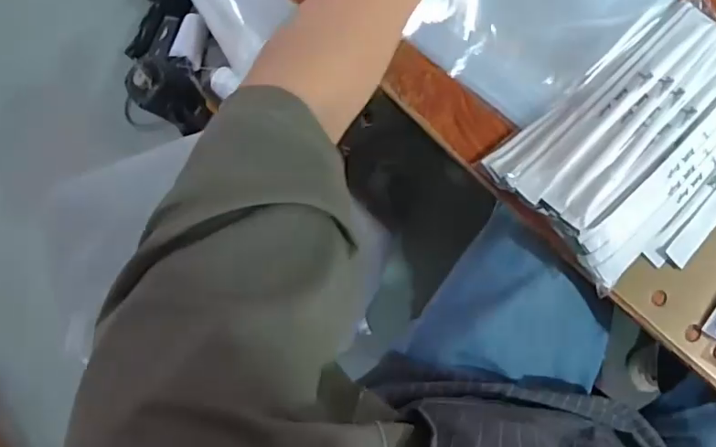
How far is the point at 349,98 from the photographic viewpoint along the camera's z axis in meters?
0.332

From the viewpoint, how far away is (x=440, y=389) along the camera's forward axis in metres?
0.468

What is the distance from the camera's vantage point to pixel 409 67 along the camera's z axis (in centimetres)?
50.1

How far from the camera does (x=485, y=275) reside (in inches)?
20.32

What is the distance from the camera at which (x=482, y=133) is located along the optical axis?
48.2 cm

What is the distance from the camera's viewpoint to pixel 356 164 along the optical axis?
106.4 centimetres

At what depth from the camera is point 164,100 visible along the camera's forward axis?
776 millimetres
